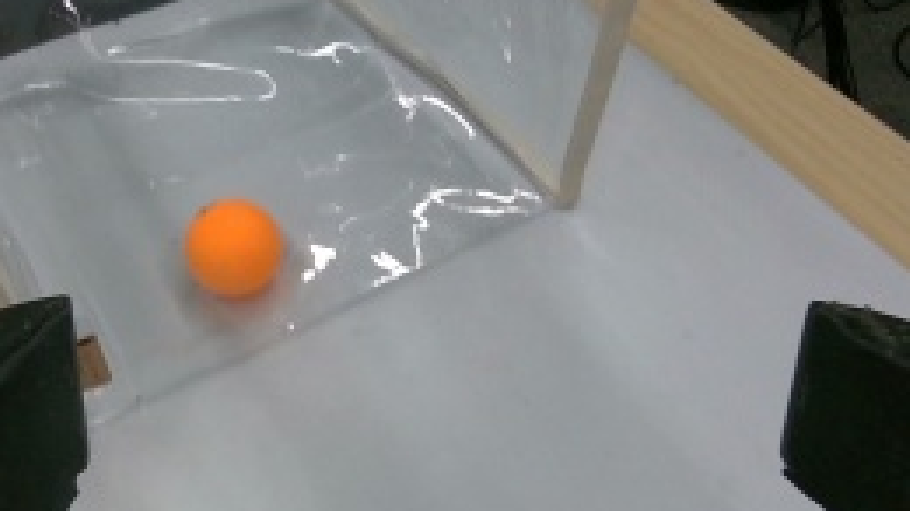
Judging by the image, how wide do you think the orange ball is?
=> 3.8 cm
